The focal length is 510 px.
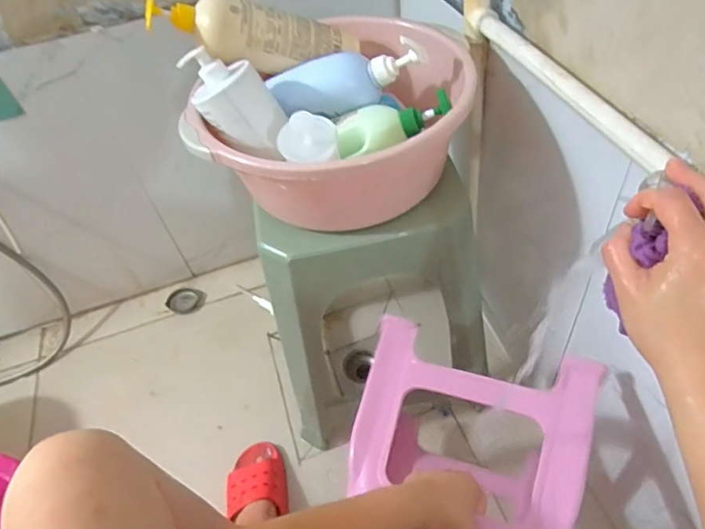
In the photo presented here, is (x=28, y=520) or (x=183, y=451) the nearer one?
(x=28, y=520)

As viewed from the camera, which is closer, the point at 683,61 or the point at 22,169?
the point at 683,61

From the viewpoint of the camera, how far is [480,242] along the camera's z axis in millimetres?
1049

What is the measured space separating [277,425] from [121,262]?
1.873ft

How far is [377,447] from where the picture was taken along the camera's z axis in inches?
23.44

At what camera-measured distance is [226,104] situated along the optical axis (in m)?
0.602

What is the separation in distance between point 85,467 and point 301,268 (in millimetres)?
314

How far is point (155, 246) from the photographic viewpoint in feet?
4.161

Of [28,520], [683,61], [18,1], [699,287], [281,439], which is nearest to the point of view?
[699,287]

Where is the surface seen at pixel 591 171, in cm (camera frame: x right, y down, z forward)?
(27.6, -10.7, 56.7)

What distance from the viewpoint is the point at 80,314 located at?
1295mm

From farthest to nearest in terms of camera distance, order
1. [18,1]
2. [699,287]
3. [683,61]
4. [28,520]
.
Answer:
[18,1] > [28,520] > [683,61] > [699,287]

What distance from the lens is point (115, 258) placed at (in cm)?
126.5

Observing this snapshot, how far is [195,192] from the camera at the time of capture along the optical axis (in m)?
1.193

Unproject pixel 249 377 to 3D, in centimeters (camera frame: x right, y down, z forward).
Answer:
(-24.5, 26.9, 123.2)

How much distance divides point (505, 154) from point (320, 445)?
2.224 ft

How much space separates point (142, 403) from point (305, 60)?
84.9 cm

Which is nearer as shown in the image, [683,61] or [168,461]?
[683,61]

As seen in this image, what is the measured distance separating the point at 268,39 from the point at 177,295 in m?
0.818

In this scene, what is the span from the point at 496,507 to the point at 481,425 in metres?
0.144

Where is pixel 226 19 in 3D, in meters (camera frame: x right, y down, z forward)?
(-0.154, -0.303, 0.640)

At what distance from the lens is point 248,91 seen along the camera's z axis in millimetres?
610

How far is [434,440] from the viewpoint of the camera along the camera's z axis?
3.178ft
